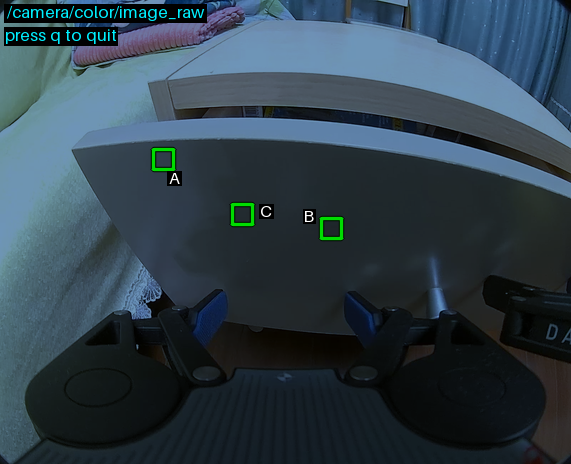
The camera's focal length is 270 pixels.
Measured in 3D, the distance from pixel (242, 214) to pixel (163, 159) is 1.6 inches.
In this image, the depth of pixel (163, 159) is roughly 3.7 inches.
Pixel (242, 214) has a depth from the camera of 4.4 inches.
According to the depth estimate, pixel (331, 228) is 4.4 inches from the camera.
